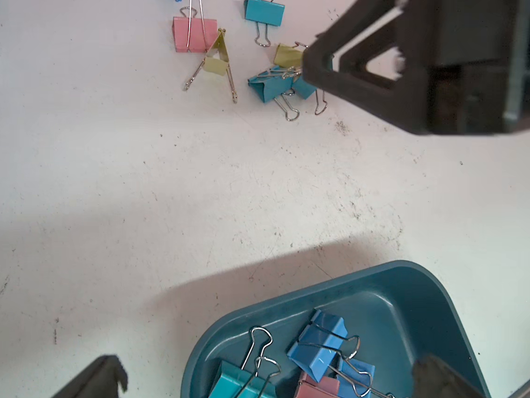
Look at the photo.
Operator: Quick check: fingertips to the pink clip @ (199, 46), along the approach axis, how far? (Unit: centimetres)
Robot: Something like 35.1 centimetres.
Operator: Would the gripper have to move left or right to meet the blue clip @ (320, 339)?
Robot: Right!
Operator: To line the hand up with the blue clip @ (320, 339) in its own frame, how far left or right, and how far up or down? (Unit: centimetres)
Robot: Move the gripper 5.2 centimetres right and 15.1 centimetres down.
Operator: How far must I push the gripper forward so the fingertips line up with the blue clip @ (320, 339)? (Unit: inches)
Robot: Something like 5.5 inches.
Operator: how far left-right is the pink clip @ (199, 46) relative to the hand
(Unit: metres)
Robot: About 0.078 metres left, I think.
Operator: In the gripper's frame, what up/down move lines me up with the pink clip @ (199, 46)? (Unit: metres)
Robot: Move 0.070 metres up.
